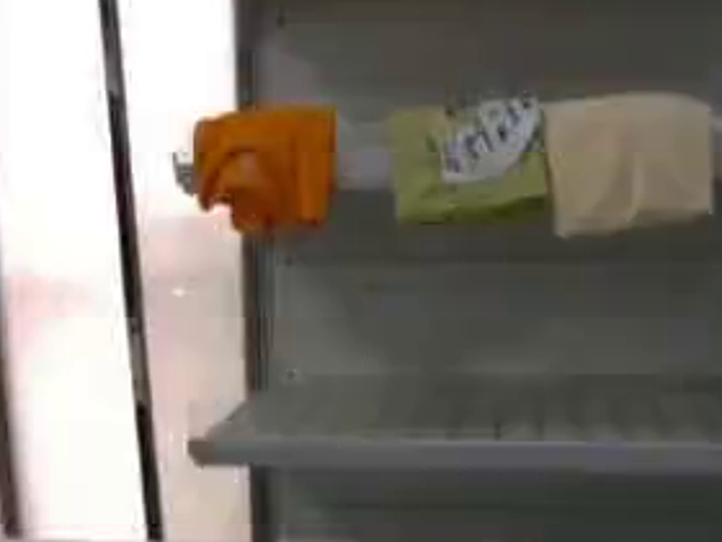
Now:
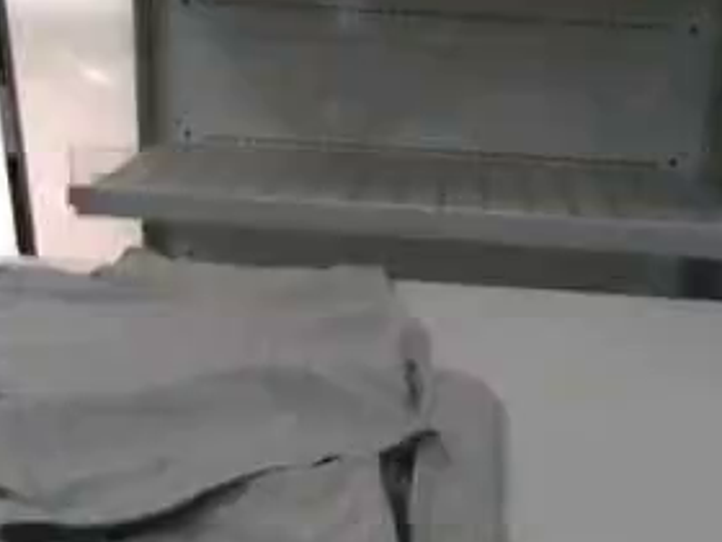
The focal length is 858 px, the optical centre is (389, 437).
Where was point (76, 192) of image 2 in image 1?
[195, 444]
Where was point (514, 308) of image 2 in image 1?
out of view
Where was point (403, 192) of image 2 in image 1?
[504, 425]
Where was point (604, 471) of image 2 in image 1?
out of view
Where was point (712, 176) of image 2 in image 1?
out of view
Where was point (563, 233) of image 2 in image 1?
[667, 459]
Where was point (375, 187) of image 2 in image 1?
[476, 422]
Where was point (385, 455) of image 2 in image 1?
out of view
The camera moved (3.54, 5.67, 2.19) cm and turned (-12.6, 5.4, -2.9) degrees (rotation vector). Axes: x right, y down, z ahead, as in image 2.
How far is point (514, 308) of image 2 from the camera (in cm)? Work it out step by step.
In image 1: out of view, so can't triangulate
Estimated depth ≈ 54.1 cm
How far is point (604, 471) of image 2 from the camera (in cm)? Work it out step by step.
In image 1: out of view, so can't triangulate
Estimated depth ≈ 35.3 cm
